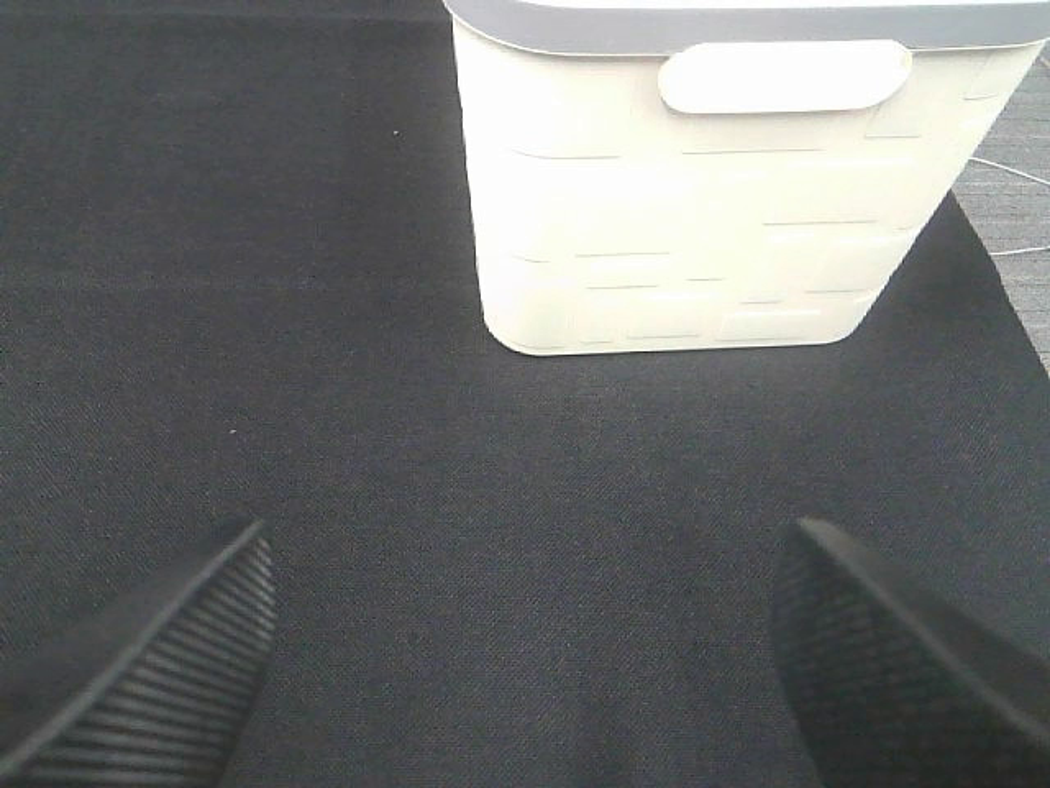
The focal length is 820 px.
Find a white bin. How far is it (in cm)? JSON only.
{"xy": [689, 230], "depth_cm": 35.6}
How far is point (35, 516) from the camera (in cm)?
36.6
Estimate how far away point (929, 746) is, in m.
0.082
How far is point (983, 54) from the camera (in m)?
0.292
